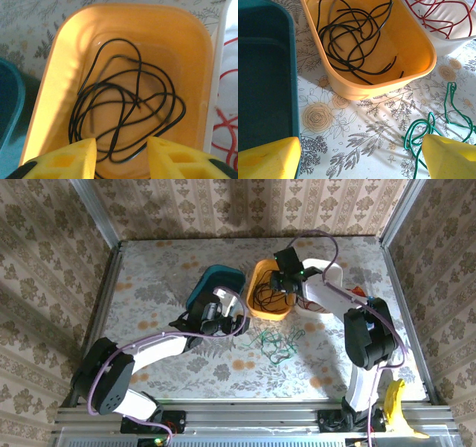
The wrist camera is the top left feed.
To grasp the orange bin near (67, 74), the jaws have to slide left.
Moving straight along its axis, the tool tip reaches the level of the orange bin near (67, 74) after 113 millimetres.
